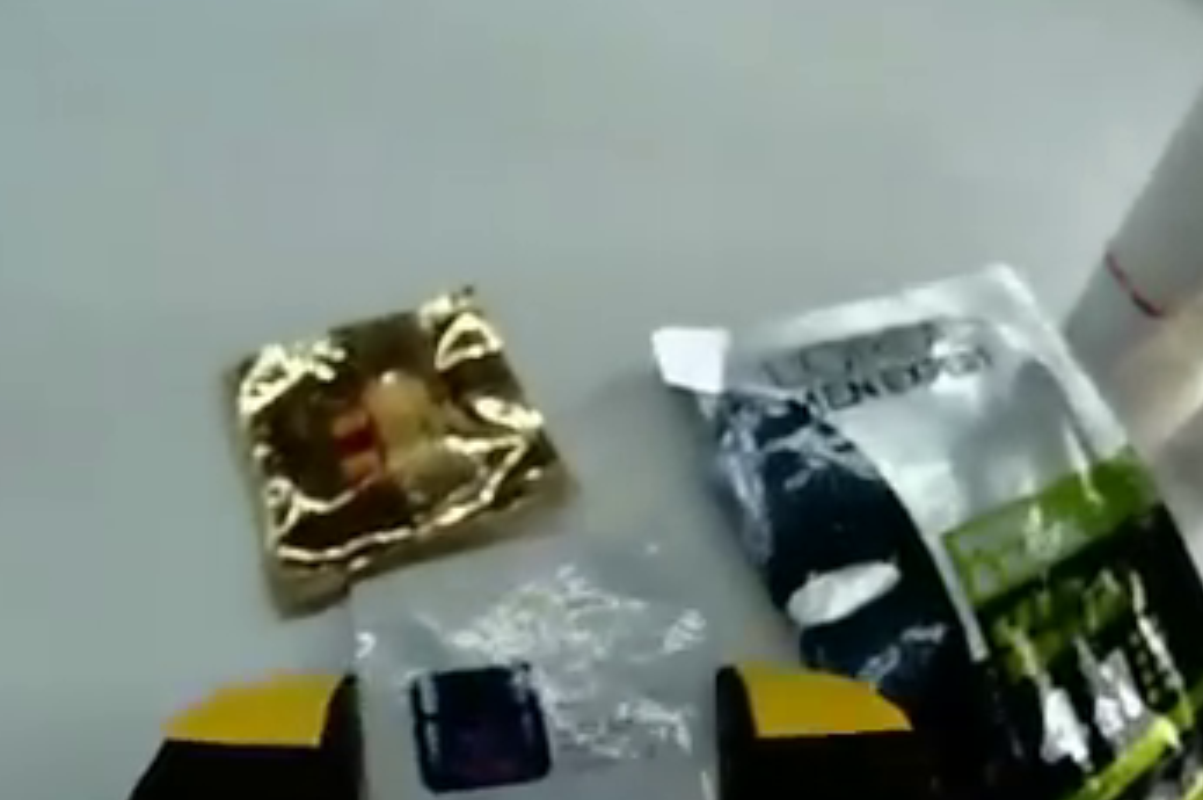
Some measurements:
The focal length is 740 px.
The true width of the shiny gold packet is 6.1 cm.
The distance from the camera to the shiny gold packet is 15.5 cm.
